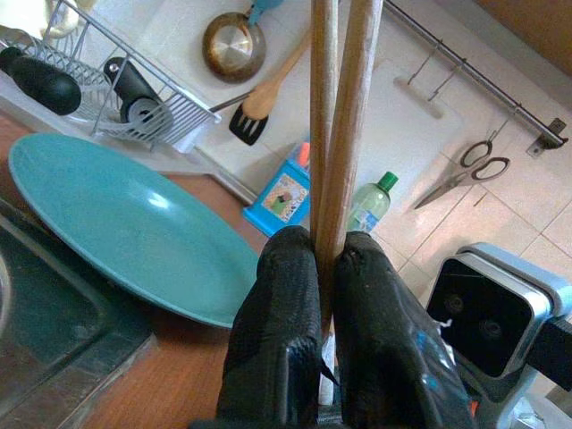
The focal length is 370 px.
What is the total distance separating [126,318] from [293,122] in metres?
0.636

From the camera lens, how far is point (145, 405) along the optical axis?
0.180 metres

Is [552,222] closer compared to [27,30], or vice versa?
[27,30]

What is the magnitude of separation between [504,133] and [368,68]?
788 mm

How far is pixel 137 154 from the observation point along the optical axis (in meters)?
0.499

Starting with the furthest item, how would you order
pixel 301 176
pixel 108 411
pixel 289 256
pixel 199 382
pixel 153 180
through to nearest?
pixel 301 176, pixel 153 180, pixel 199 382, pixel 108 411, pixel 289 256

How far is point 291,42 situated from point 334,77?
738mm

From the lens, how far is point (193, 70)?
78.5 cm

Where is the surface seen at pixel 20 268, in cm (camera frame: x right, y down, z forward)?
(-14.6, 2.8, 19.3)

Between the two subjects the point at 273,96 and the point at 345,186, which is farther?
the point at 273,96

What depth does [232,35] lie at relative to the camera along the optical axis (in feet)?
2.388

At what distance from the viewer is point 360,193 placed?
736 mm

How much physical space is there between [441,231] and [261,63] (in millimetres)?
529

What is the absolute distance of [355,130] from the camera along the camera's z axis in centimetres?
8.1

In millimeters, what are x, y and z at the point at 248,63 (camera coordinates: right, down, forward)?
(-84, -321, 743)

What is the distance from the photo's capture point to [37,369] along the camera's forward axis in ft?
0.500

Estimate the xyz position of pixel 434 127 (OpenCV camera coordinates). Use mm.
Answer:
(302, -187, 743)

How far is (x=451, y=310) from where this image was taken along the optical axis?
6.61 inches

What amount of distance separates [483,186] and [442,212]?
9.7 centimetres

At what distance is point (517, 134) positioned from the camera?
2.386ft

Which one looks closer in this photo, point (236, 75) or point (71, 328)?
point (71, 328)

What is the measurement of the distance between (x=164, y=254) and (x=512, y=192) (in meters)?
0.727

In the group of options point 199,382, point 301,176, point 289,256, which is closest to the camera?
point 289,256
